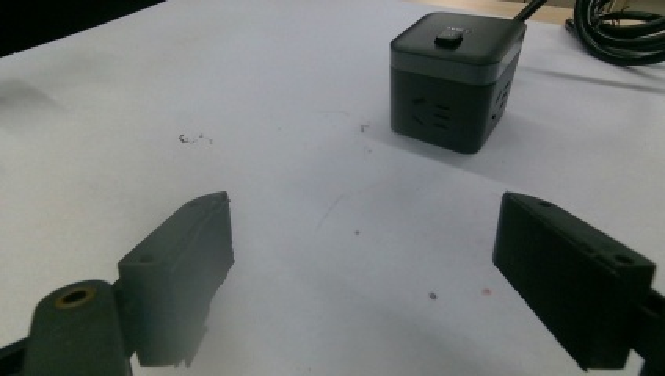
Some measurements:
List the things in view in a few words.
Gripper jaws, black power cube, coiled cable, white surface
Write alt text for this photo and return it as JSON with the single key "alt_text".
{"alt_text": "Two dark gripper jaws held open above a marked white surface, with a black cube-shaped power strip and a coiled black cable behind them."}
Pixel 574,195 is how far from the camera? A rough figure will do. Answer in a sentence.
Pixel 574,195 has a depth from the camera of 17cm.
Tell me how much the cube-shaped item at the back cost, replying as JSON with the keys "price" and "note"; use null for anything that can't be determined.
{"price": null, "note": "The photo doesn't show what it cost, so I can't tell."}
